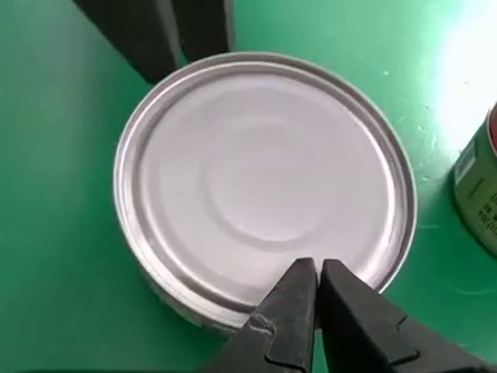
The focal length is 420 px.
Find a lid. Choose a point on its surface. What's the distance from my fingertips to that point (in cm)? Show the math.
Where the fingertips would meet: pixel (324, 285), depth ~ 10.9 cm
Lid: pixel (263, 175), depth ~ 11.5 cm
Forward = object depth - fingertip depth = 11.5 - 10.9 = 0.6 cm
Right of the fingertips ~ -1.6 cm
Down from the fingertips ~ -2.9 cm
Distance = sqrt(forward**2 + right**2 + down**2) = sqrt(0.6**2 + (-1.6)**2 + (-2.9)**2) = 3.4 cm
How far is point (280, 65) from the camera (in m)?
0.124
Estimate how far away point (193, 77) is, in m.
0.119
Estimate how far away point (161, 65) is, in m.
0.119
